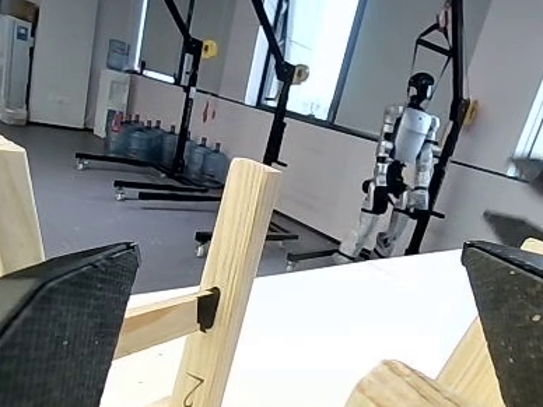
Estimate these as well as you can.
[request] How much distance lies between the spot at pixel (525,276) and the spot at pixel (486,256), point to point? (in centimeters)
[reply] 1.5 centimeters.
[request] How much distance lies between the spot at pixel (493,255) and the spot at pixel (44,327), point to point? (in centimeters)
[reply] 8.2 centimeters.
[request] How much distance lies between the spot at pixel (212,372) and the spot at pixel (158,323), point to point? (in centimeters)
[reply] 6.6 centimeters.
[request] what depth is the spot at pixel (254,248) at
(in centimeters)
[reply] 28.1 centimeters.
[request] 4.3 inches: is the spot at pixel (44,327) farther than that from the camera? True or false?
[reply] False.
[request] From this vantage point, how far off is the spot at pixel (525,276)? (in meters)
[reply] 0.070 meters.
